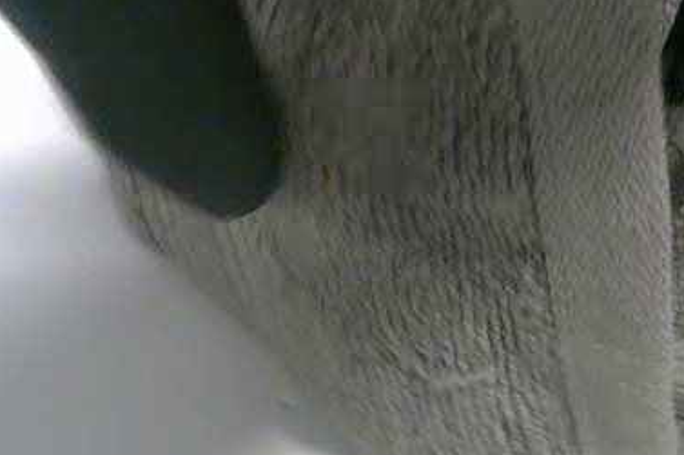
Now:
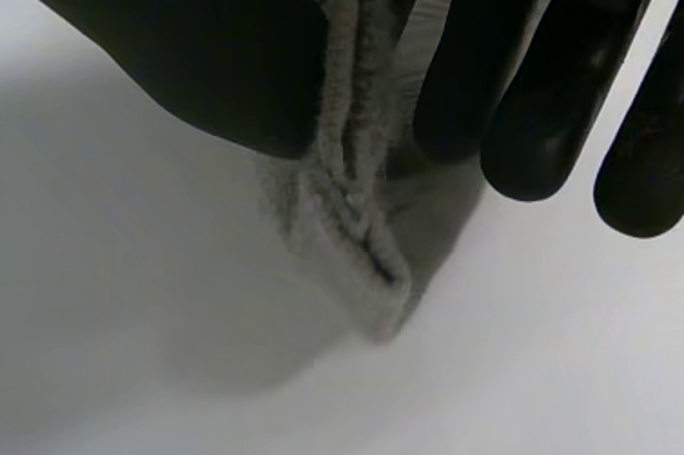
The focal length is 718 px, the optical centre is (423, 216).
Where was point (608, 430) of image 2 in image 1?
out of view
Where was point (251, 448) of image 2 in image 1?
out of view
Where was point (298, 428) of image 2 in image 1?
out of view
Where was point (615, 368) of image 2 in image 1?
out of view
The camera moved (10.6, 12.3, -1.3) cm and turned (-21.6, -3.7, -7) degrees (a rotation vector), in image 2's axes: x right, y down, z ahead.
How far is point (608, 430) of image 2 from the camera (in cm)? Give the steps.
Same point in image 1: out of view, so can't triangulate
Estimated depth ≈ 26.4 cm
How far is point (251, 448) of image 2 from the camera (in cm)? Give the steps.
Same point in image 1: out of view, so can't triangulate
Estimated depth ≈ 18.3 cm
